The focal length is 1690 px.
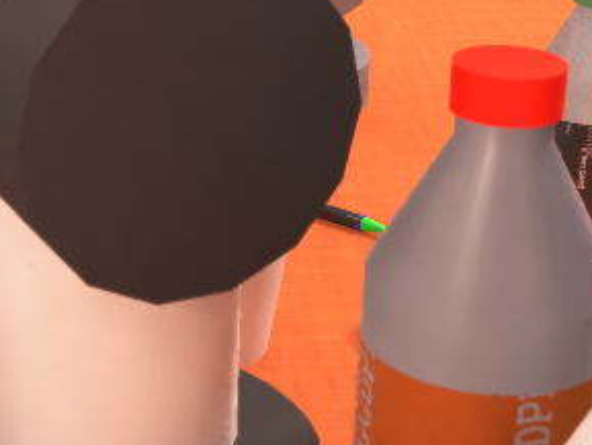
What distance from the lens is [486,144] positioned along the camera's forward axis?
1.428 feet

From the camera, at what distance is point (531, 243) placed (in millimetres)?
433

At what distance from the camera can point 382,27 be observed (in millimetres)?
1174

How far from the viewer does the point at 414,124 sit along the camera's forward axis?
988mm
